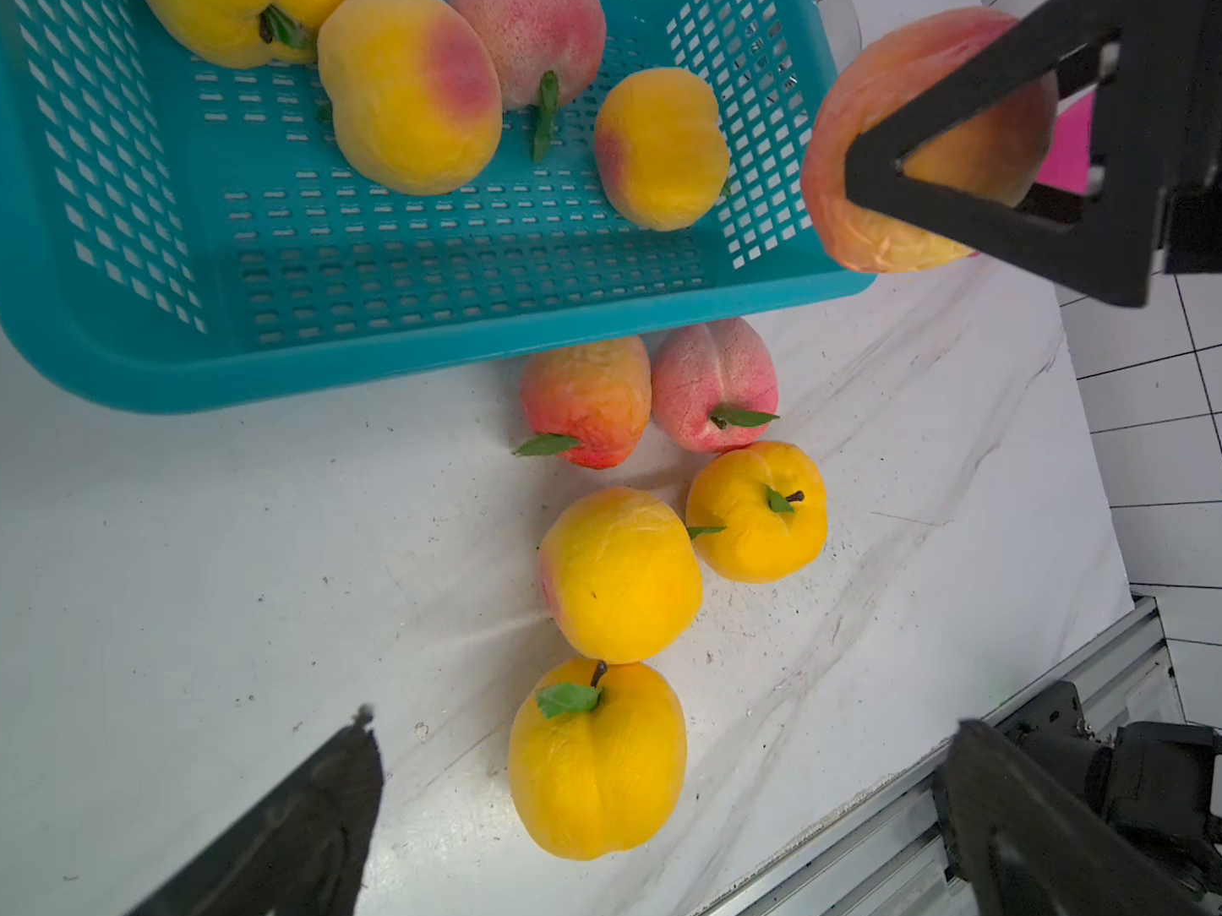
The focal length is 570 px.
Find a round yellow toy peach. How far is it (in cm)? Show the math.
Pixel: (406, 71)
Edge pixels: (332, 108), (493, 68)
Size in pixels = √((493 - 332)² + (108 - 68)²) = 166 px
True size ≈ 7.1 cm
Depth = focal length × true size / size in pixels = 570 × 7.1 / 166 = 24.4 cm
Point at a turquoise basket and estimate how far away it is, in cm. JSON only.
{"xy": [204, 268], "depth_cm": 24.3}
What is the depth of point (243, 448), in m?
0.245
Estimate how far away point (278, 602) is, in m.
0.242
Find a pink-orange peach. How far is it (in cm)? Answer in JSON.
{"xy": [987, 159], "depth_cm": 14.5}
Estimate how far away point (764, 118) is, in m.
0.346
